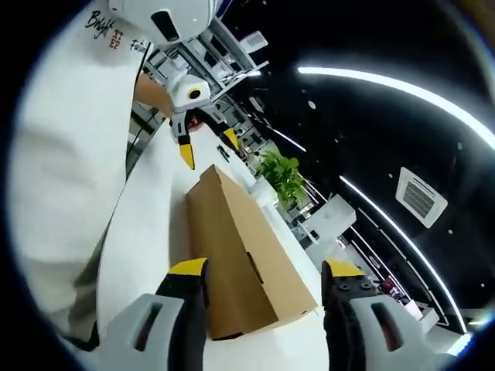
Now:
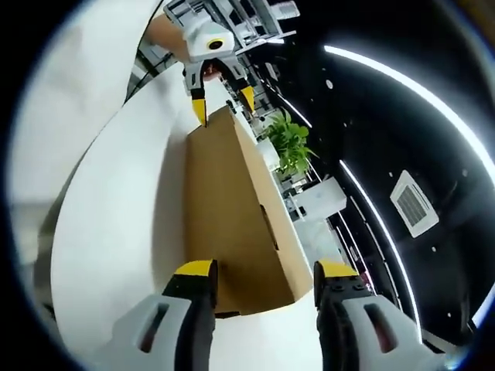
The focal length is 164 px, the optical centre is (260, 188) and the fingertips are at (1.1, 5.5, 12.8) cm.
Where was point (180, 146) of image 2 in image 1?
[181, 206]
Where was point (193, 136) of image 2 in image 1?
[190, 195]
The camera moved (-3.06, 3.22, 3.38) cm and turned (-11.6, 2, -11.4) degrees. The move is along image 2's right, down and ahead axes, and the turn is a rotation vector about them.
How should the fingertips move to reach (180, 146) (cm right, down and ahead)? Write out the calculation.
In image 1: (181, 206)
Lens distortion: too large to triangulate
Estimated depth ≈ 23.1 cm
Right of the camera ≈ -12.7 cm
Down from the camera ≈ -6.7 cm
From the fingertips = (right, down, depth) - fingertips = (-12.7, -6.7, 23.1) - (1.1, 5.5, 12.8) = (-13.8, -12.2, 10.3) cm
Is that point where the fingertips would close? no
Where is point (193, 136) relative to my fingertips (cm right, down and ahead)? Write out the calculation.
In image 1: (190, 195)
Lens distortion: too large to triangulate
Estimated depth ≈ 25.4 cm
Right of the camera ≈ -11.5 cm
Down from the camera ≈ -8.9 cm
From the fingertips = (right, down, depth) - fingertips = (-11.5, -8.9, 25.4) - (1.1, 5.5, 12.8) = (-12.6, -14.4, 12.6) cm
Is that point where the fingertips would close? no
